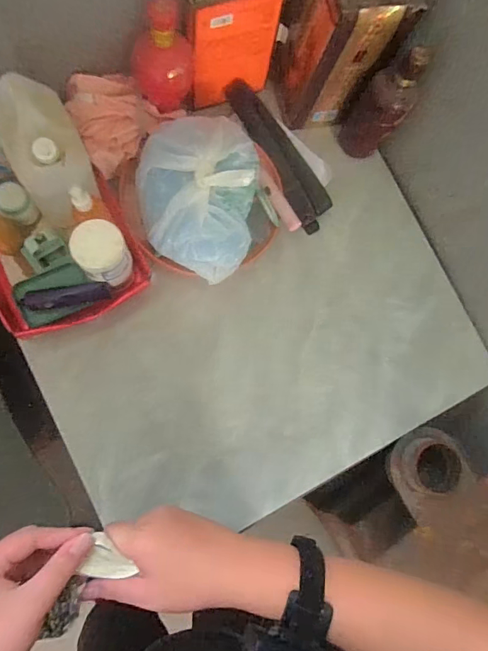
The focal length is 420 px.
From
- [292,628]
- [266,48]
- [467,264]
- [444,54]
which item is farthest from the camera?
[467,264]

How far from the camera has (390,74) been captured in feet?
2.341

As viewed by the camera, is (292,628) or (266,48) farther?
(266,48)

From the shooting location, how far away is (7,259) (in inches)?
28.41

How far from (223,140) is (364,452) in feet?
1.988

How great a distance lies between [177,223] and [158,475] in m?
0.433

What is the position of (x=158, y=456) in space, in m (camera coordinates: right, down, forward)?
(-0.151, 0.231, 0.746)

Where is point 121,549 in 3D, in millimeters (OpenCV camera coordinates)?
(-100, 182, 343)

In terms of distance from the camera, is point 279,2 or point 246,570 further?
point 279,2

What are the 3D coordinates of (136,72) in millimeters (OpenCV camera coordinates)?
(-172, -404, 676)

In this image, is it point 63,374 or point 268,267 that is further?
point 268,267

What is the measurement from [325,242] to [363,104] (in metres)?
0.254

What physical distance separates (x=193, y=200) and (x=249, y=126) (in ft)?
0.826

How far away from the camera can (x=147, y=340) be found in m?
0.758

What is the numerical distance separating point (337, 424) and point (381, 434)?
0.284 feet

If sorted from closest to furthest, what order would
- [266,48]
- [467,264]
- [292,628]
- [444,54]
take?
[292,628]
[444,54]
[266,48]
[467,264]

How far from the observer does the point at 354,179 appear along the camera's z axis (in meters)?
0.862

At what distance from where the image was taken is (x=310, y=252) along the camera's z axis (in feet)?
2.759

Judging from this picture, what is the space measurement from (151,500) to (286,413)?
281 millimetres

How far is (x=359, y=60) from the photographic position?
70.7 cm

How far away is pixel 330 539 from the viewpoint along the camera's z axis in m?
1.163

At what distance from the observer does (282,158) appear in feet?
2.660

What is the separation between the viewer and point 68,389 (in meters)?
0.719
